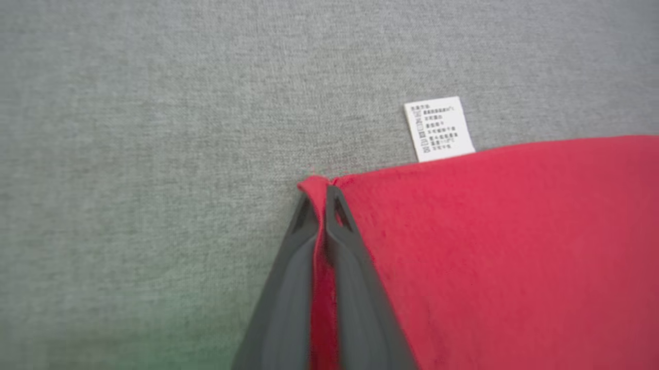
Operator: Who is nearer to the camera, the surface at x=373, y=62 or the surface at x=108, y=274?
Robot: the surface at x=108, y=274
Operator: Need depth of the surface at x=507, y=319 from the camera. Report lengths in m.
Robot: 0.089 metres
Operator: How far off is the surface at x=247, y=139 from whoever took this picture? Report lengths in m.
Robot: 0.091 metres
Operator: If I drew a straight line from the surface at x=373, y=62 to the surface at x=247, y=139, how long would it be? Report lengths in m.
Robot: 0.060 metres
Operator: distance from the surface at x=182, y=43 to the surface at x=507, y=319? Report lengths in m.
Robot: 0.160 metres
Operator: I'd like the distance from the camera to the surface at x=182, y=43. Report lengths in m.
Robot: 0.097 metres
